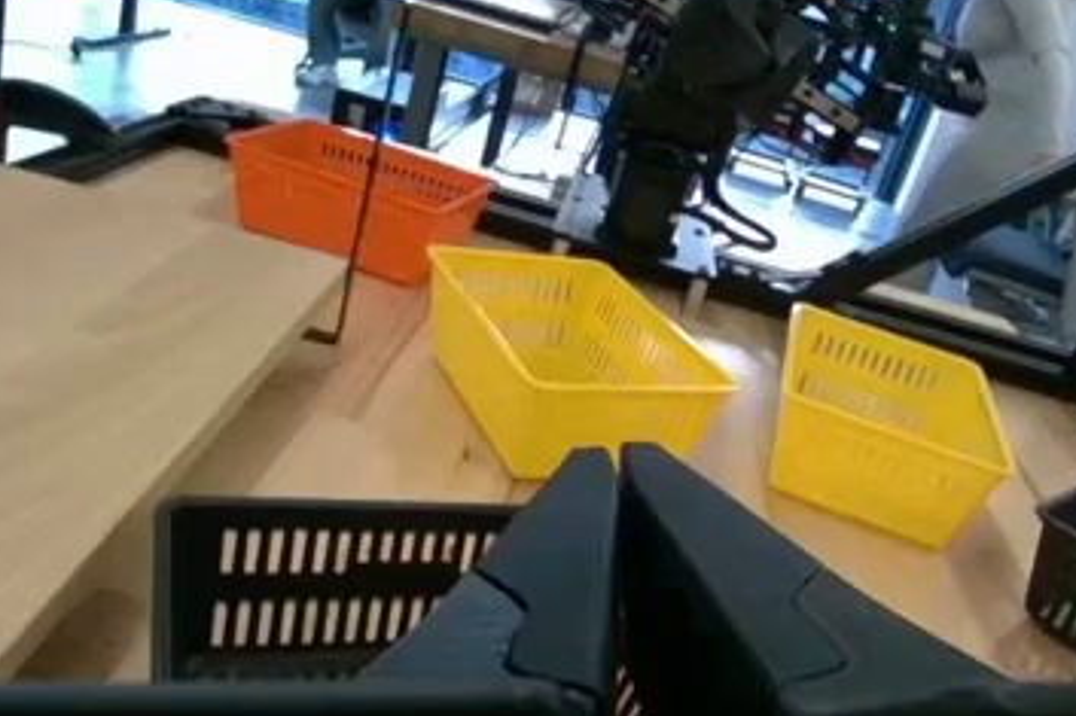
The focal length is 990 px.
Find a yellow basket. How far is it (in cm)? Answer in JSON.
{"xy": [894, 455], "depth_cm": 46.8}
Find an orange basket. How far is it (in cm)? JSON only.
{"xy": [272, 150], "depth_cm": 65.9}
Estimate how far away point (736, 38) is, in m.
0.541
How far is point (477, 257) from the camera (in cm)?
54.5
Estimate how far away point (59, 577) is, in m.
0.266
